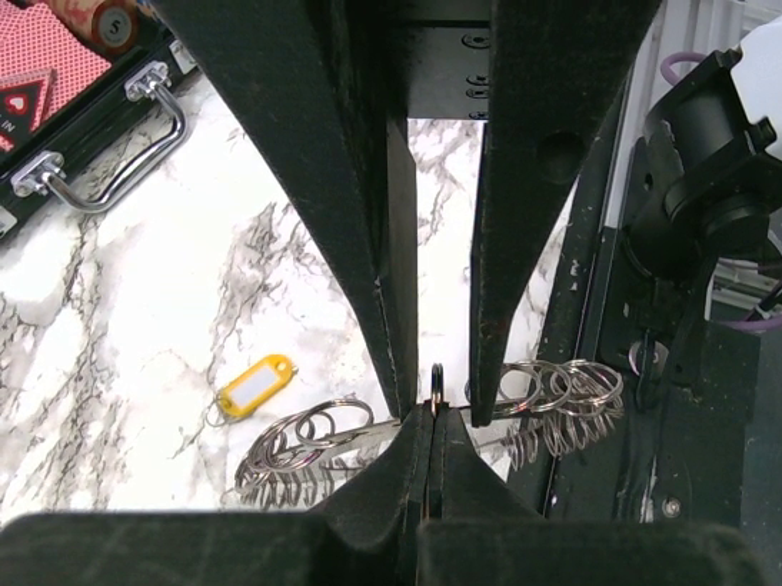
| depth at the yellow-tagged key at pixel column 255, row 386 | 13.7 inches |
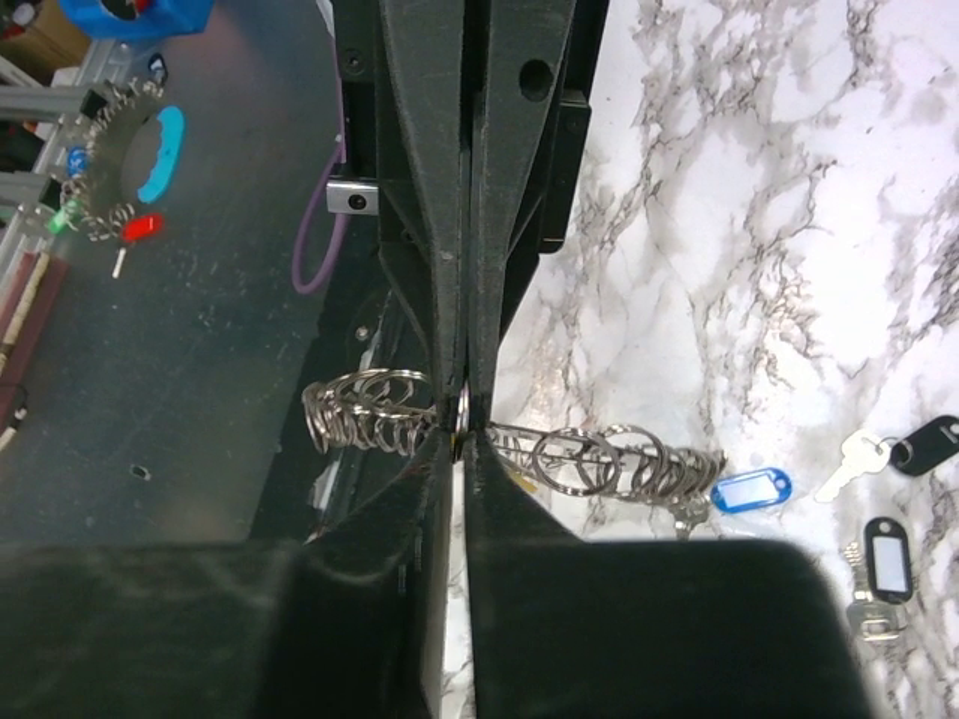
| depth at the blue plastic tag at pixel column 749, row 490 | 14.7 inches |
